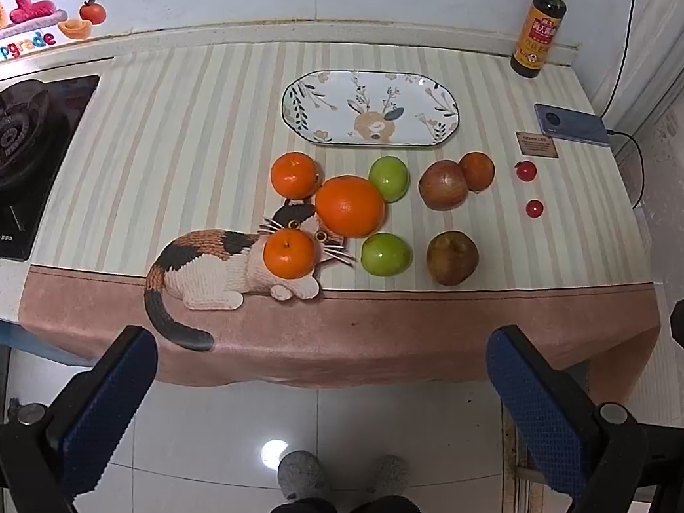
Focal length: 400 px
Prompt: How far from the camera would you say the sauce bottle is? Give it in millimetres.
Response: 547mm.

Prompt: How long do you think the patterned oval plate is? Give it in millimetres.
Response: 280mm.

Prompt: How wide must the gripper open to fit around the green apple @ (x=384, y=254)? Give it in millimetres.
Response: 63mm.

